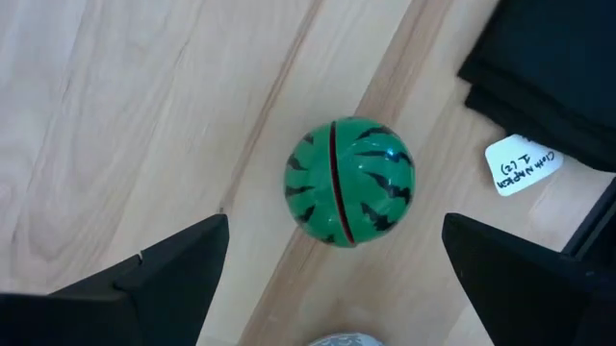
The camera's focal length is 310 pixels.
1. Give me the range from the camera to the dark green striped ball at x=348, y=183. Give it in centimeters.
Roughly 12.2 centimeters.
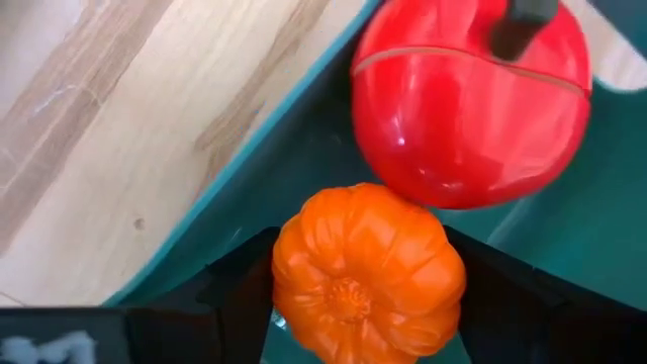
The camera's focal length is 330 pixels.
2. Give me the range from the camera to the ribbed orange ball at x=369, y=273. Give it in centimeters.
Roughly 8.5 centimeters.
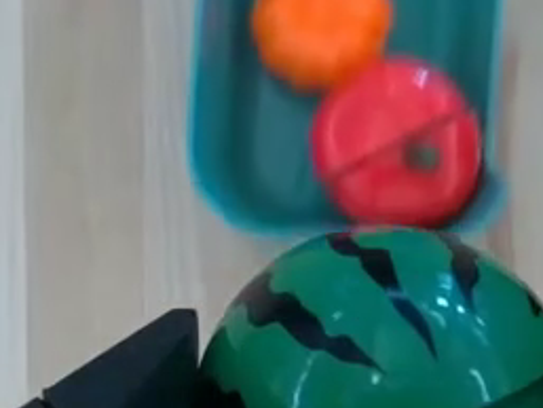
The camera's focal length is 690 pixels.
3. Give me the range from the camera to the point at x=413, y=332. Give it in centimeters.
Roughly 8.1 centimeters.
